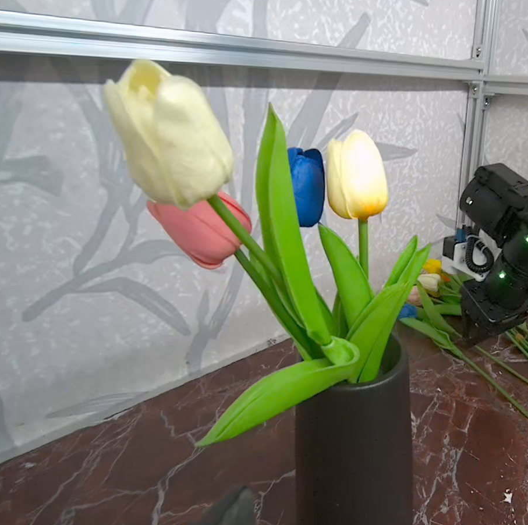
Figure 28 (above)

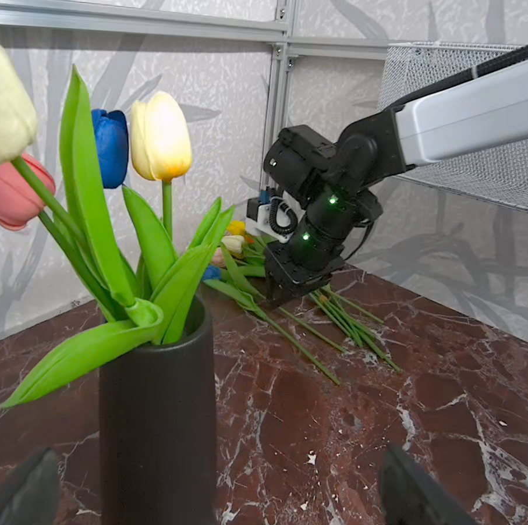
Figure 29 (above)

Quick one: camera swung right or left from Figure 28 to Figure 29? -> right
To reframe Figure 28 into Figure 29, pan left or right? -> right
